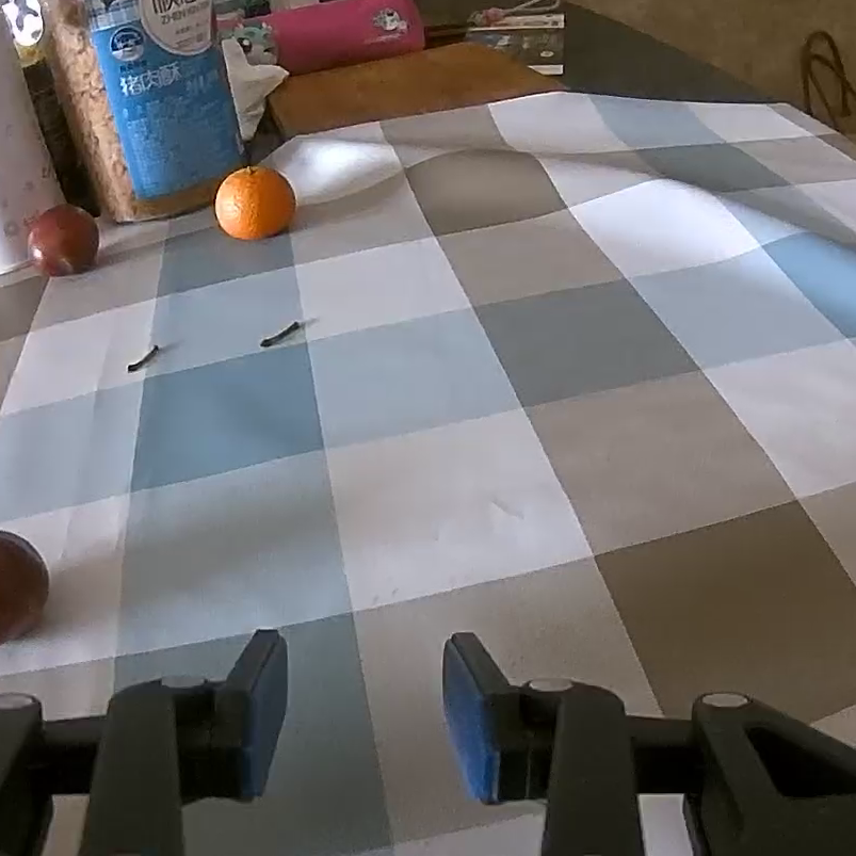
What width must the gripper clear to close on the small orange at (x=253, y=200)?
4.0 centimetres.
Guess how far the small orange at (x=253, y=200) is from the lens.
36.3 centimetres.
